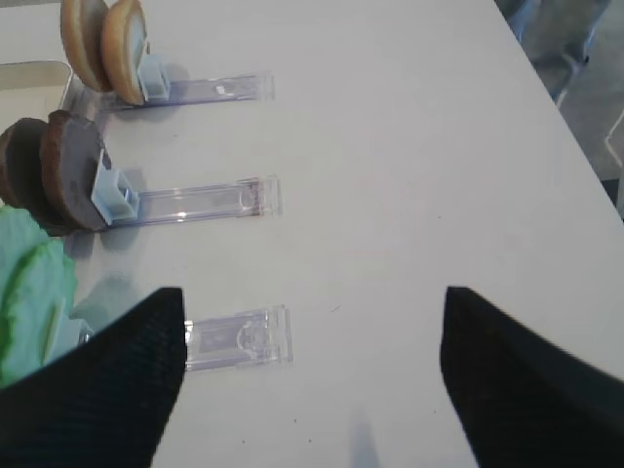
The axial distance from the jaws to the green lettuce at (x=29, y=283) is 112 mm.
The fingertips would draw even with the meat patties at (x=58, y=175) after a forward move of 182 mm.
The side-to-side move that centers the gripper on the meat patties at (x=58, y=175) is 157 mm left.
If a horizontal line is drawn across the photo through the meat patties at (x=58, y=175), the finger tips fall below it.
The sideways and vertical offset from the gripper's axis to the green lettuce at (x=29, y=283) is 144 mm left and 52 mm down.
